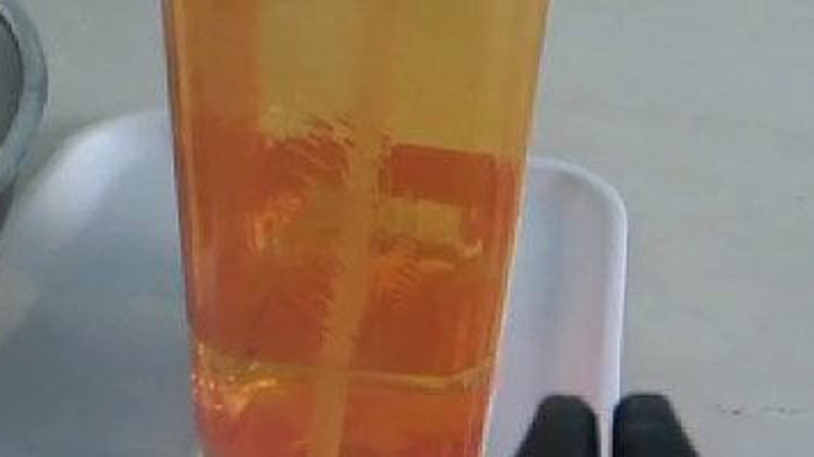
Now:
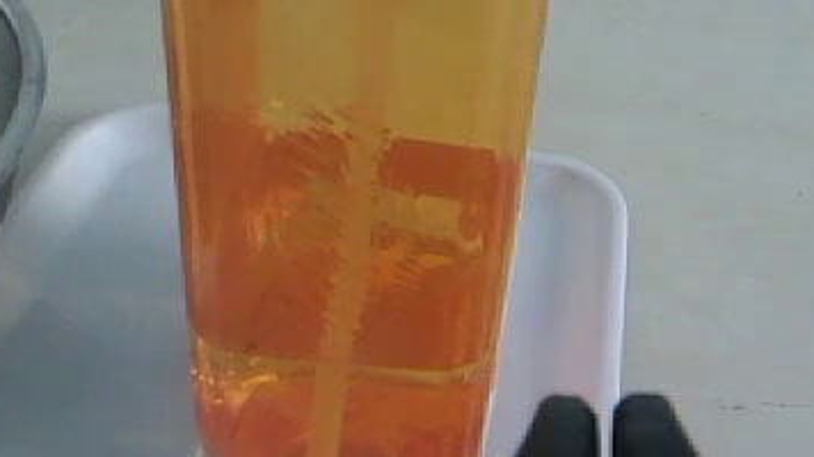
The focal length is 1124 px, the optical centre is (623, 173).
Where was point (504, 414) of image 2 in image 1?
[503, 418]
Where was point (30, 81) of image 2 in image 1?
[32, 87]
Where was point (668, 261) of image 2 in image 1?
[667, 267]
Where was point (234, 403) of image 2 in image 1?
[234, 408]
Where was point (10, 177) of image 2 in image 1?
[12, 181]
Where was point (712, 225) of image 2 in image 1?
[711, 230]
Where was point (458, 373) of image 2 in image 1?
[458, 378]
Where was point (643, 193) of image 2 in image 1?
[642, 199]
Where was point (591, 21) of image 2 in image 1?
[590, 28]
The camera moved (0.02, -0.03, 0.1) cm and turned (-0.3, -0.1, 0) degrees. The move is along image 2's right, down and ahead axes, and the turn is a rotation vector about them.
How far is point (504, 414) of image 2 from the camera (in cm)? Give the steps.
Match in image 1: (503, 418)
Lens distortion: small
With the camera's turn undone = (503, 418) rotated by (0.3, 0.1, 0) degrees = (505, 412)
Parallax in y = 412 − 414 = -2 px, too small to triangulate
Estimated depth ≈ 35.0 cm
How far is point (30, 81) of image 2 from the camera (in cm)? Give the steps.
Match in image 1: (32, 87)
Lens distortion: small
With the camera's turn undone = (32, 87) rotated by (0.3, 0.1, 0) degrees = (34, 81)
Parallax in x = 34 − 30 = 4 px, too small to triangulate
Estimated depth ≈ 31.7 cm
